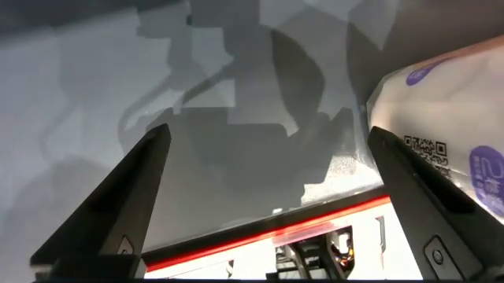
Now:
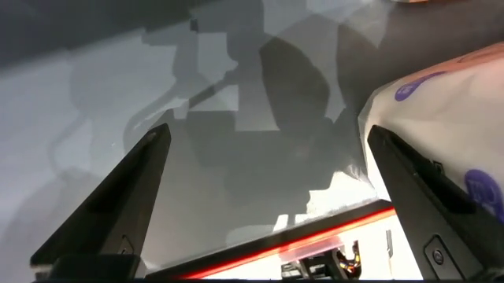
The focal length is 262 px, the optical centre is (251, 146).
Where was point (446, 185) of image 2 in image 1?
on the gripper
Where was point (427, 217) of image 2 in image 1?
on the gripper
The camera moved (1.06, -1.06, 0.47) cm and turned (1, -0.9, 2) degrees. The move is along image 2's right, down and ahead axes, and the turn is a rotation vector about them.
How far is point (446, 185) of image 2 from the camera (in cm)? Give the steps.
Same point in image 1: it moves with the camera, so can't triangulate
Depth: about 8.8 cm
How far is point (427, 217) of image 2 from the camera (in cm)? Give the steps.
Same point in image 1: it moves with the camera, so can't triangulate
Depth: about 8.6 cm
